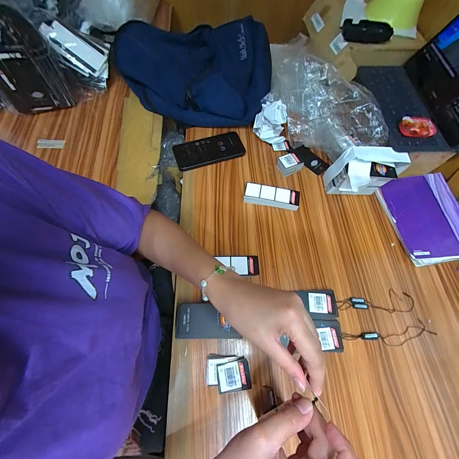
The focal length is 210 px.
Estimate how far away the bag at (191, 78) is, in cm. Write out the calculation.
Edge pixels: (112, 62), (271, 62)
Physical size across the line of sight: about 43.2 cm
Size in the image = 271 - 112 = 159 px
Depth = focal length * physical size / size in the image = 210 * 43.2 / 159 = 57.1 cm
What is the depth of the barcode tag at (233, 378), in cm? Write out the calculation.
Edge pixels: (217, 379), (250, 373)
Physical size across the line of sight: about 5.3 cm
Size in the image = sqrt((250 - 217)^2 + (379 - 373)^2) = 34 px
Depth = focal length * physical size / size in the image = 210 * 5.3 / 34 = 32.7 cm
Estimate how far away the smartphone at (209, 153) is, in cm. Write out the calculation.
Edge pixels: (175, 159), (241, 141)
Physical size across the line of sight: about 17.3 cm
Size in the image = sqrt((241 - 175)^2 + (159 - 141)^2) = 68 px
Depth = focal length * physical size / size in the image = 210 * 17.3 / 68 = 53.4 cm
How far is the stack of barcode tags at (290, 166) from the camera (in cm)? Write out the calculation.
Edge pixels: (280, 172), (303, 162)
Physical size across the line of sight: about 6.0 cm
Size in the image = sqrt((303 - 280)^2 + (172 - 162)^2) = 25 px
Depth = focal length * physical size / size in the image = 210 * 6.0 / 25 = 50.4 cm
